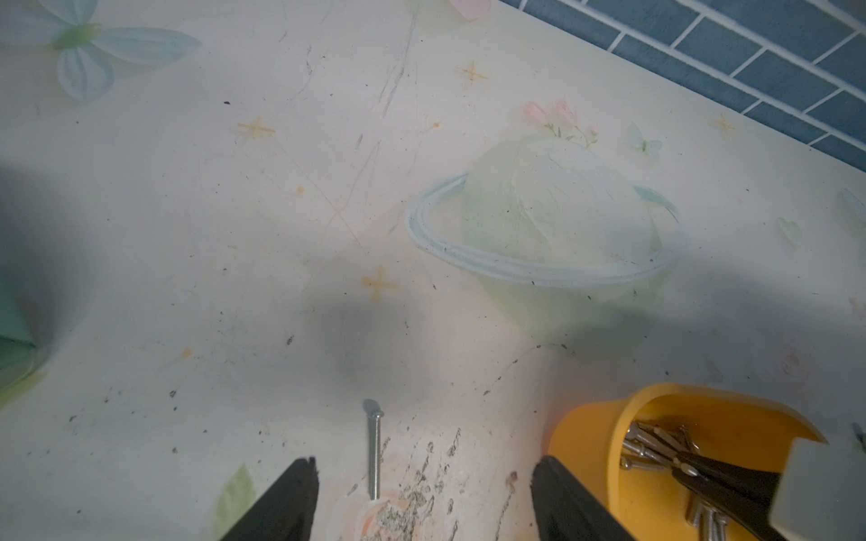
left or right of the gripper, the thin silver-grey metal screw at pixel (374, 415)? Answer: left
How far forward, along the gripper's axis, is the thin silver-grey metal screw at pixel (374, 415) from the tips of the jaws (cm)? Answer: ~6.5 cm
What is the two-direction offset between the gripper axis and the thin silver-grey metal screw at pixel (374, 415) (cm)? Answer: left by 2.9 cm / down by 5.4 cm
